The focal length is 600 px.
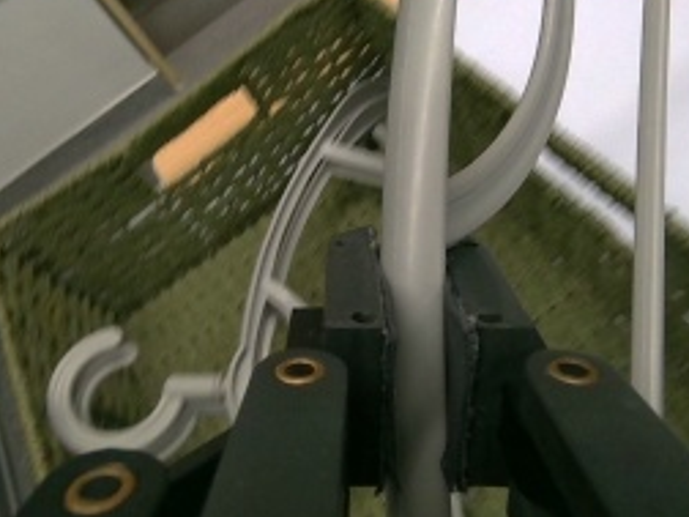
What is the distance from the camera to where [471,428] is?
0.081 meters

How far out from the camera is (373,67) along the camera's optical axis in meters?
0.388

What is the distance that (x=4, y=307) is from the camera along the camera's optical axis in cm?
29.4

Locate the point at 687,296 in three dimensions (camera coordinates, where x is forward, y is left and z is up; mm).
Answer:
(226, -131, -15)

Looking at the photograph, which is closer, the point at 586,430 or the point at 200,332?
the point at 586,430

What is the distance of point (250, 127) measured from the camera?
1.230 ft

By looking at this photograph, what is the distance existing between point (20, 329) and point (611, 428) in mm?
301

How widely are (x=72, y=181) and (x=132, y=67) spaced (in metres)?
1.231

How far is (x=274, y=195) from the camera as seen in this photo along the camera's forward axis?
411 mm

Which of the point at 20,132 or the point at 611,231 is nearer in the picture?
the point at 611,231

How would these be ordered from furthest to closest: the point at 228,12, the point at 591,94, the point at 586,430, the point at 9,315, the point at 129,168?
the point at 228,12 → the point at 591,94 → the point at 129,168 → the point at 9,315 → the point at 586,430

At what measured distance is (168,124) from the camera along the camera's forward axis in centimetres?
33.9

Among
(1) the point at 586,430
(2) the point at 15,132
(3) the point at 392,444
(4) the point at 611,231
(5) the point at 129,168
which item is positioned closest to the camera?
(1) the point at 586,430

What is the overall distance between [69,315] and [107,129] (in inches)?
49.84

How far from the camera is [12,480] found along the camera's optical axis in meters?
1.103

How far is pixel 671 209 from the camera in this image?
330 millimetres

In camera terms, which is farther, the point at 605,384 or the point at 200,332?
the point at 200,332

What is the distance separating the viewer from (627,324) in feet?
0.981

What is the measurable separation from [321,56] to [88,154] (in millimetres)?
1310

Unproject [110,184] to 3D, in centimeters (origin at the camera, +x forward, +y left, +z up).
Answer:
(34.8, 13.8, 4.4)

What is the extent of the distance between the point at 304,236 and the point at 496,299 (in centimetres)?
31.4

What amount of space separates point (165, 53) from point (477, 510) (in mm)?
1596

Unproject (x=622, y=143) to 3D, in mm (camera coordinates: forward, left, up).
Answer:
(359, -169, 70)
